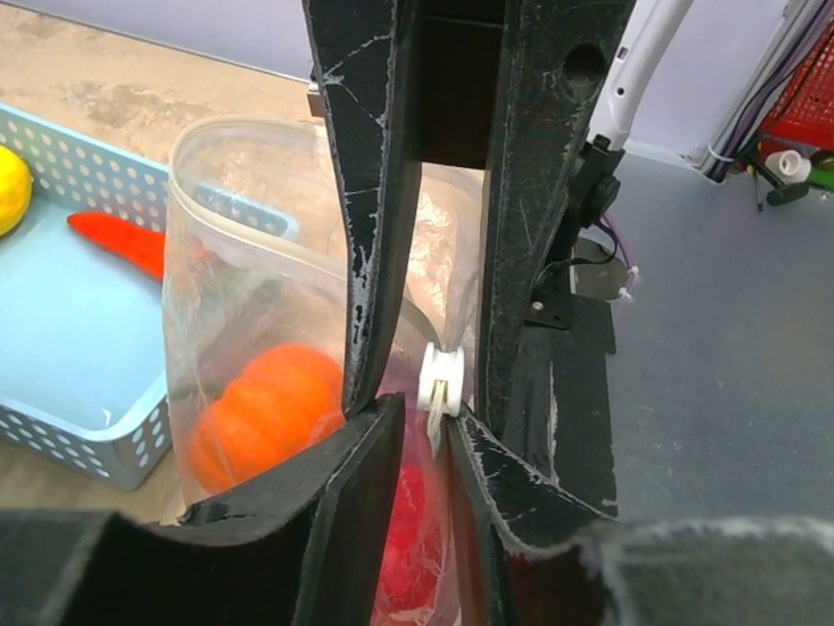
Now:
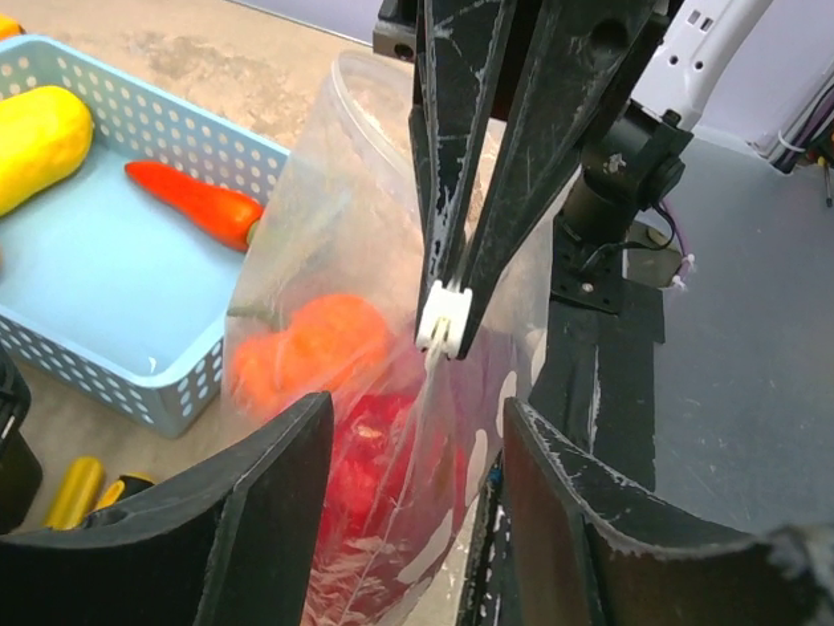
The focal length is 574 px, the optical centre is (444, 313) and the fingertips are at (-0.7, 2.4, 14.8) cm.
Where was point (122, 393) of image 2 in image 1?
[74, 449]
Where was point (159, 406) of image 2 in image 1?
[114, 459]
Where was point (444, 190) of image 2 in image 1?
[359, 250]
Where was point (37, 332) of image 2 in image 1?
out of view
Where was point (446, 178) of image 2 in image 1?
[359, 236]
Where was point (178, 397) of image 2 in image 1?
[133, 448]
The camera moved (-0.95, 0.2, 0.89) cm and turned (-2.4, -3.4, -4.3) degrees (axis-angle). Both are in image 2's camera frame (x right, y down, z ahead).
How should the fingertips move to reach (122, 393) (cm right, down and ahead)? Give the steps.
In image 1: (74, 449)
Lens distortion: small
With the camera's turn undone = (74, 449) rotated by (2.4, 3.4, 4.3) degrees = (115, 394)
Parallax in x = 115 - 122 = -7 px, too small to triangulate
Estimated depth ≈ 31.8 cm
Right of the camera ≈ -18.0 cm
Down from the camera ≈ 4.5 cm
From the fingertips = (right, down, depth) - fingertips = (-18.0, 4.5, 31.8) - (-0.7, 2.4, 14.8) = (-17.3, 2.1, 17.0) cm
Would the fingertips close on that exact spot? no
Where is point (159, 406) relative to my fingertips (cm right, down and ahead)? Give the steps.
In image 1: (114, 459)
Lens distortion: small
With the camera's turn undone = (114, 459) rotated by (2.4, 3.4, 4.3) degrees = (152, 407)
Parallax in x = 152 - 159 = -7 px, too small to triangulate
Estimated depth ≈ 31.1 cm
Right of the camera ≈ -15.6 cm
Down from the camera ≈ 5.1 cm
From the fingertips = (right, down, depth) - fingertips = (-15.6, 5.1, 31.1) - (-0.7, 2.4, 14.8) = (-14.9, 2.7, 16.3) cm
Would the fingertips close on that exact spot? no
